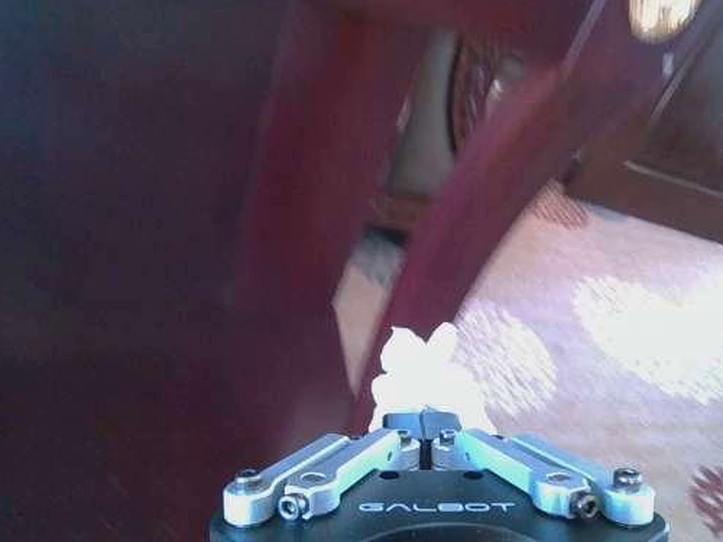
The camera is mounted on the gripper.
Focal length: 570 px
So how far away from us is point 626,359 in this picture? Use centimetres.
128.8 centimetres
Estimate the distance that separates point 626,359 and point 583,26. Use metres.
1.150 metres
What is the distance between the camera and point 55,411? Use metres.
0.709 metres
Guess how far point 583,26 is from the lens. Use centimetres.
31.1 centimetres
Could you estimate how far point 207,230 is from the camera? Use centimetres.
84.4 centimetres
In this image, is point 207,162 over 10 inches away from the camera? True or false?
True
